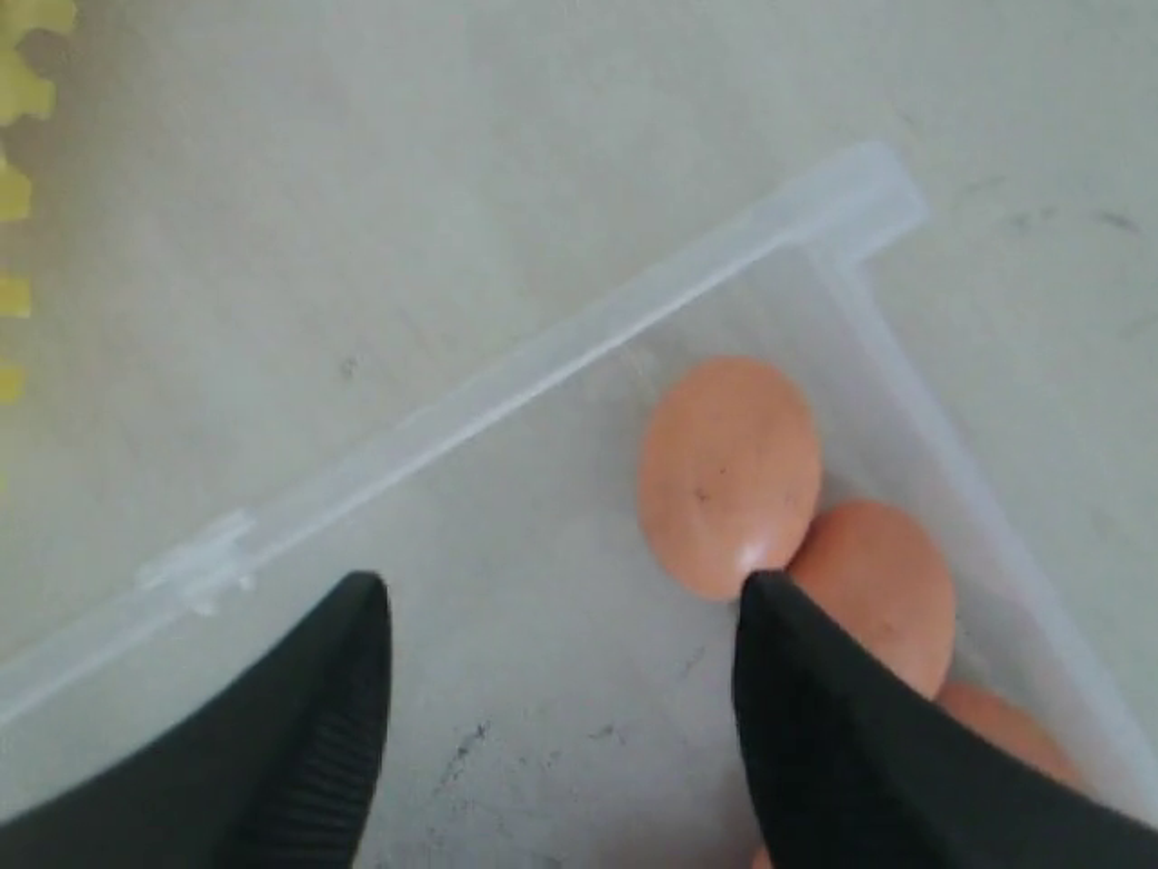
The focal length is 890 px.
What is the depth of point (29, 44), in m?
0.242
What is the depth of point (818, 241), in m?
0.242
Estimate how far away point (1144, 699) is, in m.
0.243
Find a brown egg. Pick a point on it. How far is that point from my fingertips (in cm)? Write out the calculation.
Where the fingertips would meet: at (572, 637), depth ≈ 12.0 cm
Brown egg: at (730, 457), depth ≈ 19.5 cm
Ahead = object depth - fingertip depth = 19.5 - 12.0 = 7.5 cm
Right of the fingertips ≈ 3.4 cm
Down from the fingertips ≈ -1.9 cm
Straight-line distance = √(ahead² + right² + down²) = √(7.5² + 3.4² + (-1.9)²) = 8.5 cm
